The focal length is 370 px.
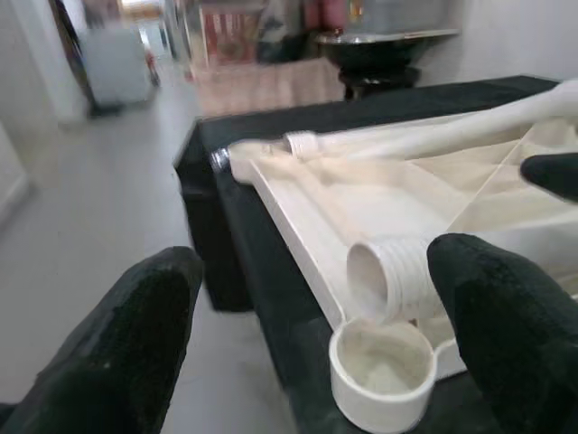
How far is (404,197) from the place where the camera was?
1.255ft

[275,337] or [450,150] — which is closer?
[275,337]

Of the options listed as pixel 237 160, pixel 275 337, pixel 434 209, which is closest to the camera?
pixel 275 337

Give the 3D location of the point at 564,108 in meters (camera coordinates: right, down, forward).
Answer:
(0.365, -0.150, 0.497)

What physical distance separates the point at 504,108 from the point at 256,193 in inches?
13.91

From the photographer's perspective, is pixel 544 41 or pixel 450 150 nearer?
pixel 450 150

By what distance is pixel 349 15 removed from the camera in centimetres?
113.1

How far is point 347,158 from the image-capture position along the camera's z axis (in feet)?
1.448

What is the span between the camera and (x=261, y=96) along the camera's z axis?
4.362 ft

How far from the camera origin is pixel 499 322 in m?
0.070

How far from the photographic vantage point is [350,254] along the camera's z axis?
218 millimetres

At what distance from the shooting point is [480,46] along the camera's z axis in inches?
39.80

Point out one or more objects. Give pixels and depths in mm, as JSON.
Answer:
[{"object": "open corner socket", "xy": [385, 374], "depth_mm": 202}]

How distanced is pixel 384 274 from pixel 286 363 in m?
0.088

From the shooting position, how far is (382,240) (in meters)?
0.208

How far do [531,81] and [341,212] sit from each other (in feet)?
2.552

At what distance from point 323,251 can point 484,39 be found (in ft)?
3.262

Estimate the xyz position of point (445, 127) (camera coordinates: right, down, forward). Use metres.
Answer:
(0.197, -0.119, 0.476)
